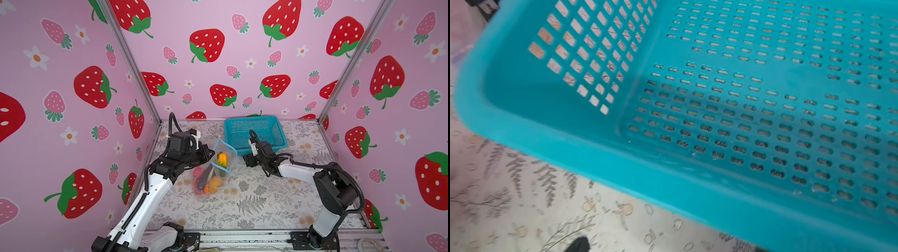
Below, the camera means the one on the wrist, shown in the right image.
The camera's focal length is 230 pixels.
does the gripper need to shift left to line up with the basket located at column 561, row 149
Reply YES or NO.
YES
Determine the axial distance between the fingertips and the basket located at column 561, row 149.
0.014 m along the approach axis.
